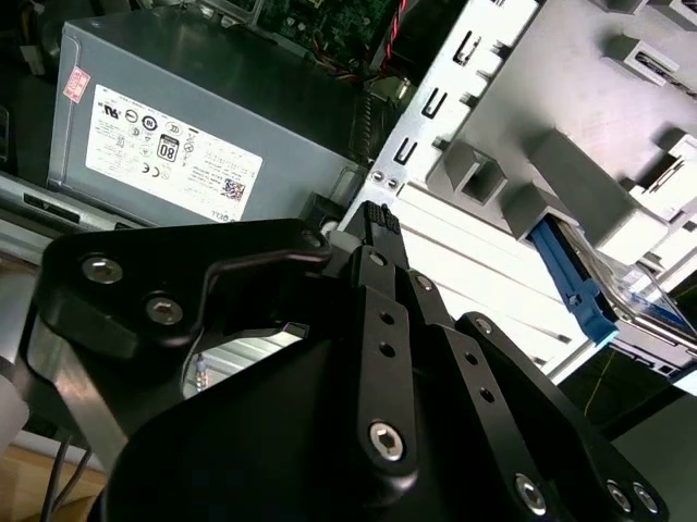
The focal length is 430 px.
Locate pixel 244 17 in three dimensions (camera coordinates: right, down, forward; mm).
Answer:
(-66, -156, 276)

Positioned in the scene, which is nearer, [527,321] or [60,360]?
[60,360]

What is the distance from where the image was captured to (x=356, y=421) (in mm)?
64

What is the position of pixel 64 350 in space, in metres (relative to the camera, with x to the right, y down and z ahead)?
(-0.047, 0.015, 0.071)

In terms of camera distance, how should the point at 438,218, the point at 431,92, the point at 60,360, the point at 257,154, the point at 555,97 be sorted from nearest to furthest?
the point at 60,360 → the point at 431,92 → the point at 257,154 → the point at 555,97 → the point at 438,218

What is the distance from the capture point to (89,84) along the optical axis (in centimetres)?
18.5

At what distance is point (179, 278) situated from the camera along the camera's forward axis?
0.263 ft

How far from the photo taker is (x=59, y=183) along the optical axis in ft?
0.70

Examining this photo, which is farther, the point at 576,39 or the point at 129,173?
the point at 576,39

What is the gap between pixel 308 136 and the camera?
198 mm

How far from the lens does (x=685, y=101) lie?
1.032 feet

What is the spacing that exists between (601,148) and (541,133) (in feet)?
0.17

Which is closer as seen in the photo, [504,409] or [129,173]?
[504,409]

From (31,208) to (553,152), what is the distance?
0.34 meters

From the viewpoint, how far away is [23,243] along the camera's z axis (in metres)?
0.22

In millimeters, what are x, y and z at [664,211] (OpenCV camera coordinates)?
(265, -40, 356)

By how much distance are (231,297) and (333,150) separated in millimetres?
118

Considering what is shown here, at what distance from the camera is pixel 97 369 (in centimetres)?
6.9

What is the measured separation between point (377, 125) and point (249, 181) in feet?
0.31

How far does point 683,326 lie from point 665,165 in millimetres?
135

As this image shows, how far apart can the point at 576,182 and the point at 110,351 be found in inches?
11.47

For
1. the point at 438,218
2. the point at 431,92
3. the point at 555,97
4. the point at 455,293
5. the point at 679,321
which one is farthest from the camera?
the point at 455,293

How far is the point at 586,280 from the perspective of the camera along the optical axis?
27.6cm
